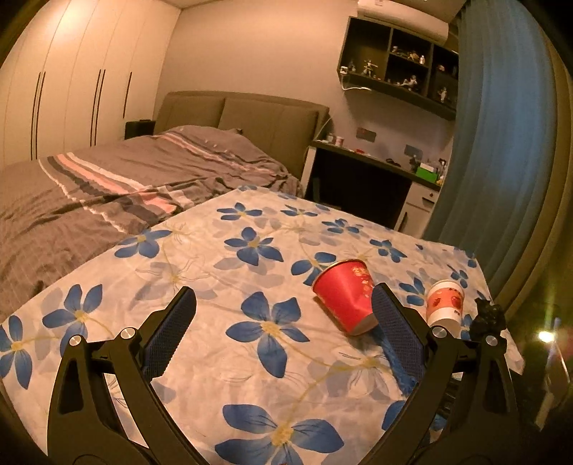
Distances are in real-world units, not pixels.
For the log: distance between point <400, 94> and point <432, 165>?
=> 67 centimeters.
Estimate the camera's range to point <157, 292>.
=> 22 centimeters.
Is point <298, 189> nearer the camera than point <150, 113>, or is it the reverse?
=> Point <298, 189>.
How far away does point <432, 165> sit from the point where this was shot?
=> 154 centimeters.
Is point <400, 94> more distant from the camera than 80 centimeters? Return a boolean.
=> True
What is the depth value of point <223, 211>?
=> 47 centimeters.
depth of point <141, 166>
=> 100 centimeters.
How much distance lies between point <223, 211> and point <150, 113>, point to point?
=> 273 centimeters.
